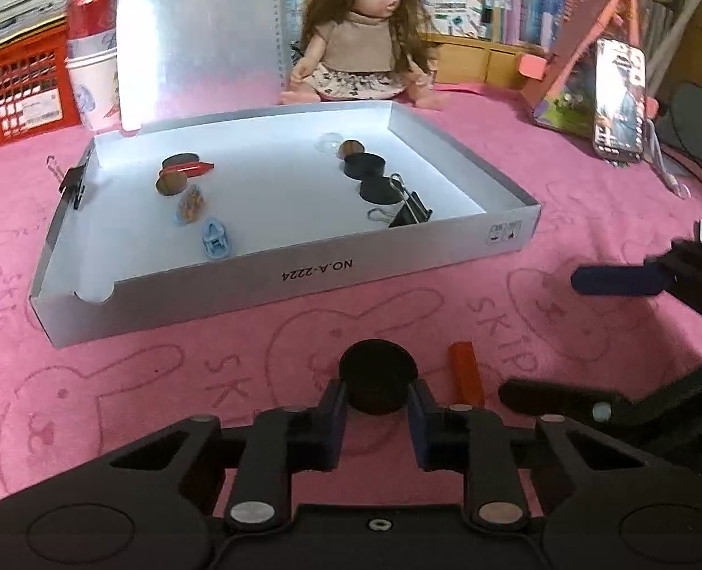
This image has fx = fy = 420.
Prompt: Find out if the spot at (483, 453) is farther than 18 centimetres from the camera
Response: No

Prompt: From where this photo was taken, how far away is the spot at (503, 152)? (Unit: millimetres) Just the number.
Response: 430

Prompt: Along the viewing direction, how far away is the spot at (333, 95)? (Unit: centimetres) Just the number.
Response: 52.7

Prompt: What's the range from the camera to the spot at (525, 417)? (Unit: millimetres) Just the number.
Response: 170

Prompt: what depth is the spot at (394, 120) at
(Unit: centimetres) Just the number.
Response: 41.4

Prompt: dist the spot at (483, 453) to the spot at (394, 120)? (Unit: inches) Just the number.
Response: 15.5

